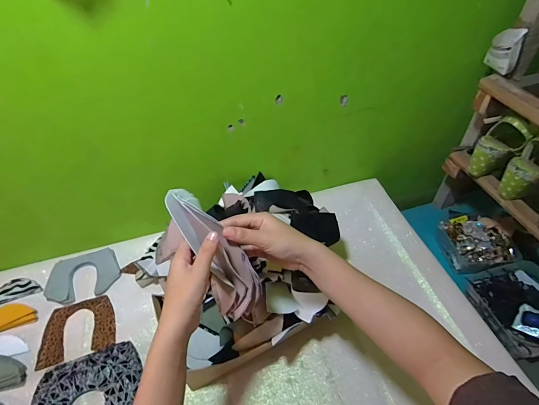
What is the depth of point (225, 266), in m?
0.39
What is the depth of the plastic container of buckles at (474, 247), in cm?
87.0
